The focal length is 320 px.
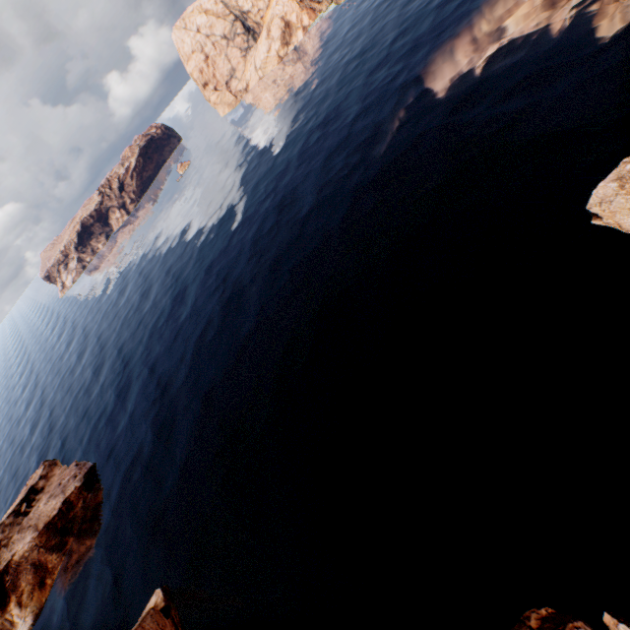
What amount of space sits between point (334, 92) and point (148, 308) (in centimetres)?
5986

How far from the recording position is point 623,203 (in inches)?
783

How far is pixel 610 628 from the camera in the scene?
44.2 ft

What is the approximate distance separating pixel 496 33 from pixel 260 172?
146ft

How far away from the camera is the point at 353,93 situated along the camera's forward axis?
57.2m

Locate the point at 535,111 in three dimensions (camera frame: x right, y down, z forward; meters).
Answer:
(20.65, -19.08, 29.56)

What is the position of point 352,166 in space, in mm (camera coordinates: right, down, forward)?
(5410, -21149, 44969)

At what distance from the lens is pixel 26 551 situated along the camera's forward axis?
40844mm

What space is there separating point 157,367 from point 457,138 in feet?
176

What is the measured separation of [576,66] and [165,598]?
59087mm

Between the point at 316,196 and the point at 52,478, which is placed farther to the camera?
the point at 52,478

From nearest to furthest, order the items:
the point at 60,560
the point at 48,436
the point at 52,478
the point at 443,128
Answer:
1. the point at 443,128
2. the point at 60,560
3. the point at 52,478
4. the point at 48,436

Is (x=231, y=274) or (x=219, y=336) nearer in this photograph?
(x=219, y=336)

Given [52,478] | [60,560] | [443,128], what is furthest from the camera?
[52,478]

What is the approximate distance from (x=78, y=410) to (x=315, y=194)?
64927 millimetres

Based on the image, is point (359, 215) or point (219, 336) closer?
point (359, 215)

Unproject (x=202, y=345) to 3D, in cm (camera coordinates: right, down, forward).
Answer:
(-1679, 447, 4694)

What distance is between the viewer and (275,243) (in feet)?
158

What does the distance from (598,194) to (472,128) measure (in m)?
17.3

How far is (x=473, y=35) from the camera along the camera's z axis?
138 feet

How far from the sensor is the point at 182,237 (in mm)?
79188

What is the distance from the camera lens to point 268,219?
5388 cm

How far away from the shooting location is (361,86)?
56562mm
